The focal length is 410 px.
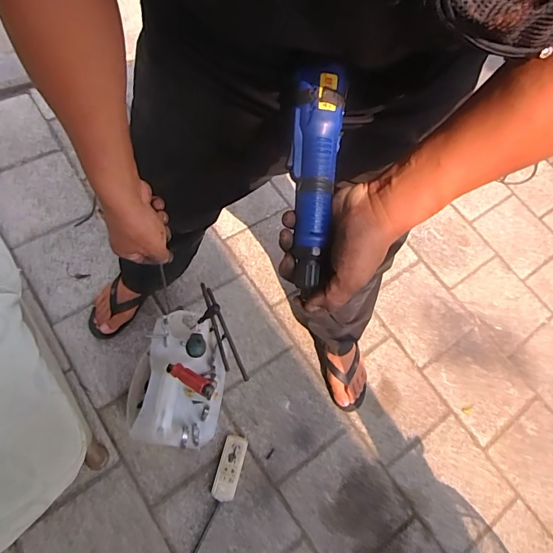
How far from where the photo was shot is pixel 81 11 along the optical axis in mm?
325

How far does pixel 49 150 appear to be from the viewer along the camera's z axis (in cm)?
121.8

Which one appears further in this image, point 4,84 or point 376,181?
point 4,84

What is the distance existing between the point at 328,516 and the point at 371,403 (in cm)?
28.5

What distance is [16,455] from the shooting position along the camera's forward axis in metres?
0.53

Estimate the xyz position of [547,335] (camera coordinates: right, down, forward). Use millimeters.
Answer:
(817, 176, 1236)

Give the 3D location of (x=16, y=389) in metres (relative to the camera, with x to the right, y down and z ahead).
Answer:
(-0.353, 0.153, 0.556)

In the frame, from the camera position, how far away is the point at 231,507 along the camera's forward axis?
93.1 cm

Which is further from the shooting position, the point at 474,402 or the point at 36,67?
the point at 474,402

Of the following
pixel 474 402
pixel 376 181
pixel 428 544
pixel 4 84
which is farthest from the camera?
pixel 4 84

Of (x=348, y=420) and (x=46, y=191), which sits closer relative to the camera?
(x=348, y=420)

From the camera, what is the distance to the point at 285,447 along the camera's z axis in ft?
3.29

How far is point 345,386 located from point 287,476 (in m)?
0.25

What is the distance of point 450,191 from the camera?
1.203ft

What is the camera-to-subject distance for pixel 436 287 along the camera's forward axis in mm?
1244

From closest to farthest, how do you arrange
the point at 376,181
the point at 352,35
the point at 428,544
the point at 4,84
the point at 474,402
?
the point at 352,35 → the point at 376,181 → the point at 428,544 → the point at 474,402 → the point at 4,84

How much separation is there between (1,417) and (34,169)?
874 millimetres

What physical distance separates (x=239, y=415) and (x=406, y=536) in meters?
0.48

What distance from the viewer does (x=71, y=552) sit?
0.84m

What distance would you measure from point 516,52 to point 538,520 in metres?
1.15

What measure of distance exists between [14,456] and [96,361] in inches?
19.09

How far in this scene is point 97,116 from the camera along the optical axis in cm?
39.5

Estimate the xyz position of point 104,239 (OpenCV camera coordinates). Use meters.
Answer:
(-0.480, -0.105, 1.145)
